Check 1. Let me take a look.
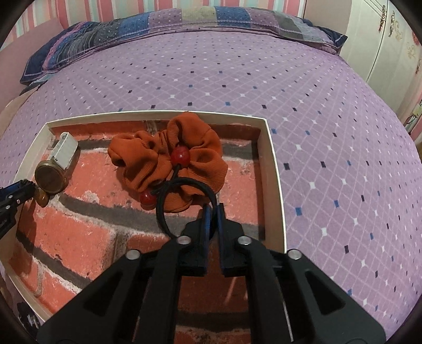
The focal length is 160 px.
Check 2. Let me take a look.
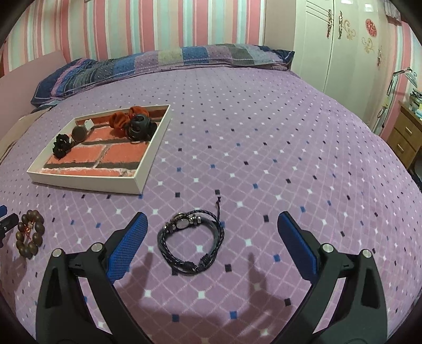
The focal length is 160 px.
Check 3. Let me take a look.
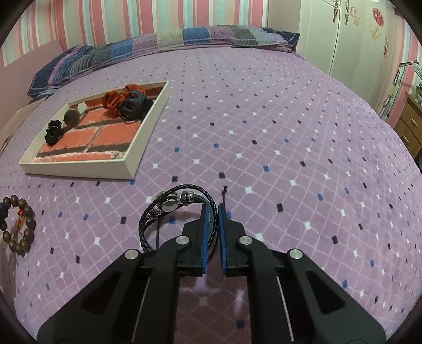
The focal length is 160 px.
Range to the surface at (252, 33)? 84.5cm.
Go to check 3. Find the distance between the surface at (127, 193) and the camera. 16.7cm.
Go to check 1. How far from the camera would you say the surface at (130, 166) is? 10.6cm.
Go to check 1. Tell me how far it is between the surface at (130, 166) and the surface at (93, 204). 7.4cm.
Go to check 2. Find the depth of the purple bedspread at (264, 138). 31.1cm.
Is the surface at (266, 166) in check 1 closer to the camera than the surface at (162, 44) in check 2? Yes.
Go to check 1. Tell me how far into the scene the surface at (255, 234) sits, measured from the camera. 12.2cm.
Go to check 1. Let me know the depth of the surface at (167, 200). 12.4cm.
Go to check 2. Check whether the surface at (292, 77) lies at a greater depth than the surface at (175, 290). Yes.
